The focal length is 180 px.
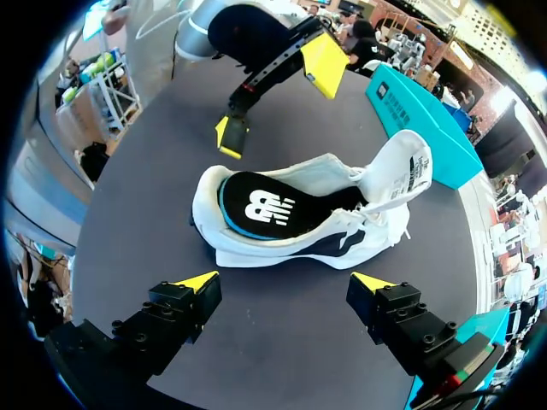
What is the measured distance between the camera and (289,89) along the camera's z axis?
402 mm

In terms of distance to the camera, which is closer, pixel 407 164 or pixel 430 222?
pixel 407 164

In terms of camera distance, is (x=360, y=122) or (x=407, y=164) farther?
(x=360, y=122)

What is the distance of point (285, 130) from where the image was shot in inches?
12.69

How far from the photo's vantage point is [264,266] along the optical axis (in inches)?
8.15

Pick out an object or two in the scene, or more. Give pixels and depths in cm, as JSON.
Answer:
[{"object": "black insole", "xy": [272, 207], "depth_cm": 15.5}]

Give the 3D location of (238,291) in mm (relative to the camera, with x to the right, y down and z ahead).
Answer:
(-57, 98, 196)

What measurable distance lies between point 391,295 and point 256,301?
0.17 m

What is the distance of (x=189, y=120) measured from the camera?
0.974 ft

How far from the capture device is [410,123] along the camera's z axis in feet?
1.00

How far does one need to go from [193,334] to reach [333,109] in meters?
0.48

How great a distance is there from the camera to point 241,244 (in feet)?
0.47

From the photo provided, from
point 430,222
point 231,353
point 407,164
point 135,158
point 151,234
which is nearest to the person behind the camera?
point 407,164

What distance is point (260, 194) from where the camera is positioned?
15.3 centimetres

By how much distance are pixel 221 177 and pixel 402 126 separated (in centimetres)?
42.5

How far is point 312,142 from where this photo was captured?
1.055ft

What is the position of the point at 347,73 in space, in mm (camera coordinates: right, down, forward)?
(261, -575, 565)

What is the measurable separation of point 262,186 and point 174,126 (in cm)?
28.1
